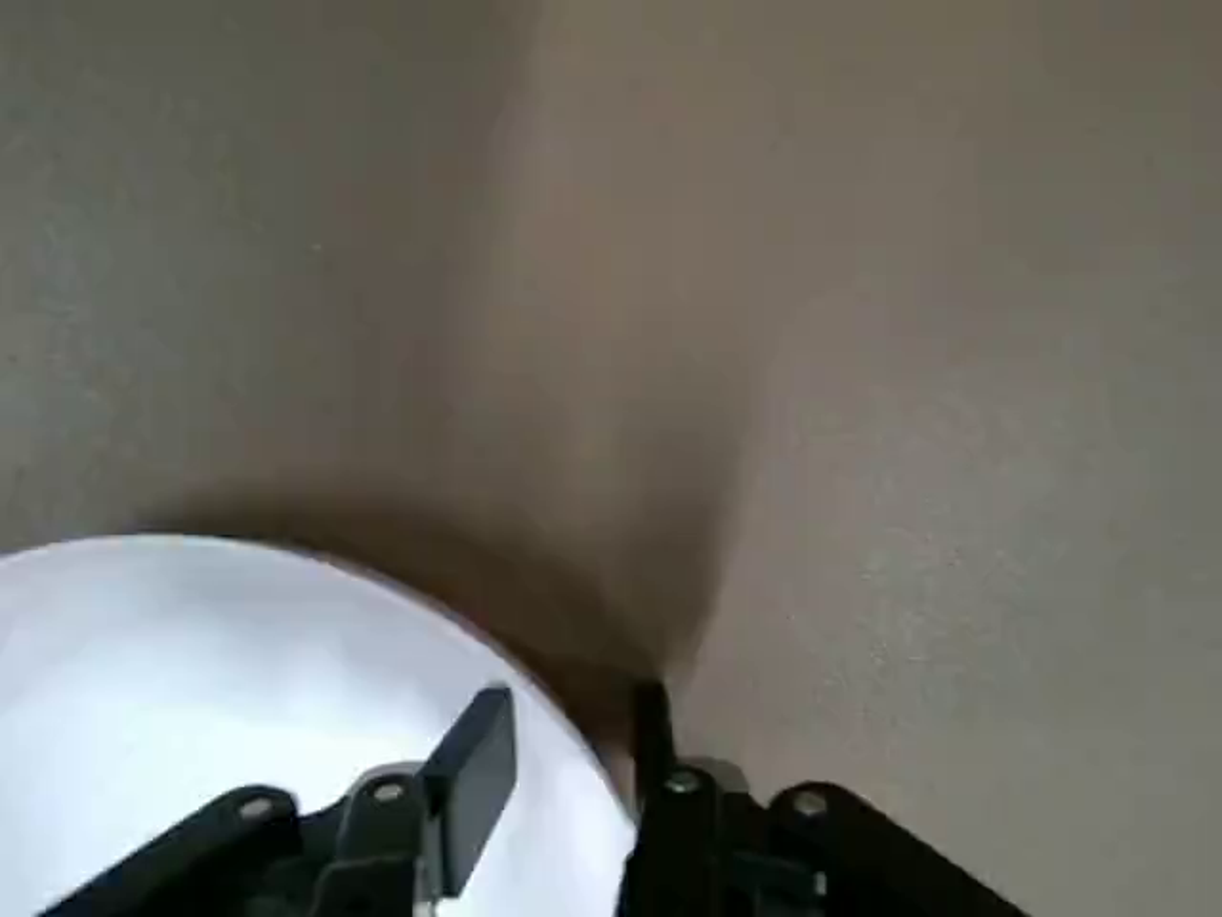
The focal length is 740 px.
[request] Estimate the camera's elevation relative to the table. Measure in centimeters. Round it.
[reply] The camera is at 14 centimeters.
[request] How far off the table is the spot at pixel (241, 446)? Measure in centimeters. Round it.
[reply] Its height is 0 centimeters.
